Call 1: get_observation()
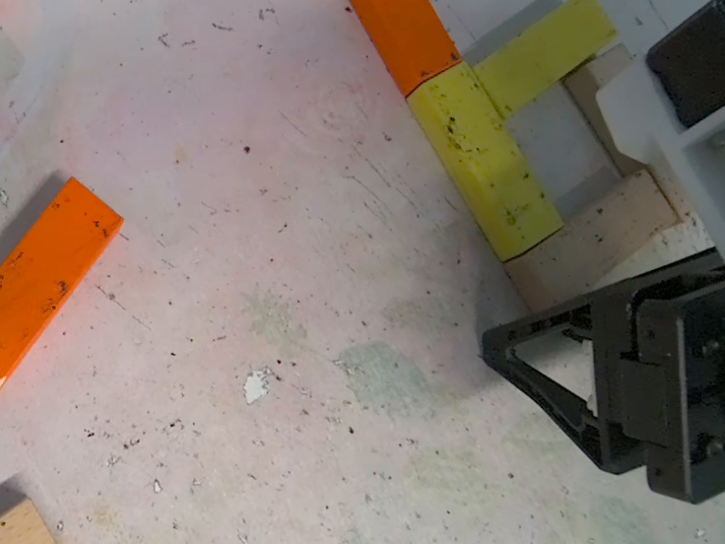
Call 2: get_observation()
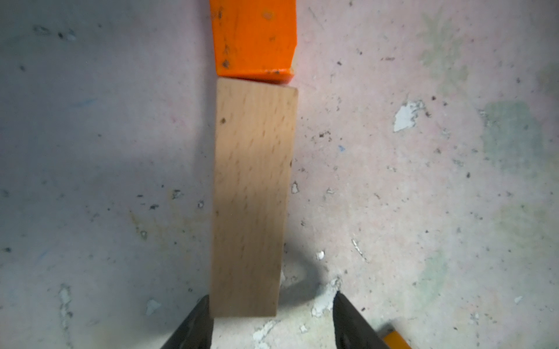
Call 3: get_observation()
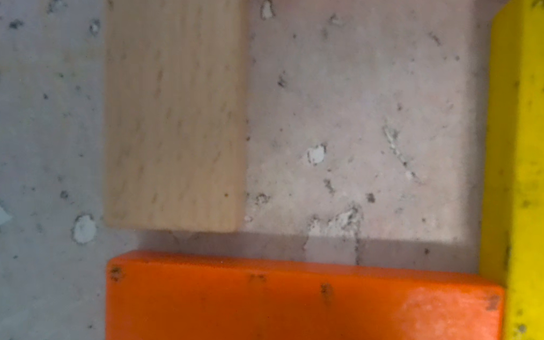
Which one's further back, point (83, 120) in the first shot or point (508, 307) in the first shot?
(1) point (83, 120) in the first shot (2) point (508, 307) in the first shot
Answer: (2) point (508, 307) in the first shot
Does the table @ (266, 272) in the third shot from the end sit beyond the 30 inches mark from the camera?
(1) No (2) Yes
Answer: (1) No
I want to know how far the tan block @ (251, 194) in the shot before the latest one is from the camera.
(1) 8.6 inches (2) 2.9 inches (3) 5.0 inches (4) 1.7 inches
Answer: (2) 2.9 inches
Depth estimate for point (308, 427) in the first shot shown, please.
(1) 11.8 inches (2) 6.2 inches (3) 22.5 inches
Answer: (1) 11.8 inches
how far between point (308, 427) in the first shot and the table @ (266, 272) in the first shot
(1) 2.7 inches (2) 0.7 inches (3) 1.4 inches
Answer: (1) 2.7 inches
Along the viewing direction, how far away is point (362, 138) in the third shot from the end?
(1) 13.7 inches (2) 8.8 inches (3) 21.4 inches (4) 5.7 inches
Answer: (1) 13.7 inches
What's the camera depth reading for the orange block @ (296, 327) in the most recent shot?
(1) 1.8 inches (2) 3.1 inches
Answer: (2) 3.1 inches
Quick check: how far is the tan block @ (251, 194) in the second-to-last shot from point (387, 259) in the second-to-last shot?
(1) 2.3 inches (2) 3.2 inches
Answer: (2) 3.2 inches
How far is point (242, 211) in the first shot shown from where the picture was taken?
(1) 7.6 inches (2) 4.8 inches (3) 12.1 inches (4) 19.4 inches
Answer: (3) 12.1 inches
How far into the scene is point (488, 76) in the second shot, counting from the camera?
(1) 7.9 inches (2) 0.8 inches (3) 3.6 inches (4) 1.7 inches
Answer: (3) 3.6 inches
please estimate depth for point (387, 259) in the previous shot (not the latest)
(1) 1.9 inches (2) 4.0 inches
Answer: (2) 4.0 inches
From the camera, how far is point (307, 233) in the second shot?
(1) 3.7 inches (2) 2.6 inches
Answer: (1) 3.7 inches
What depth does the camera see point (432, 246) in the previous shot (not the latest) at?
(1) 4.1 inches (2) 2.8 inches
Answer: (1) 4.1 inches
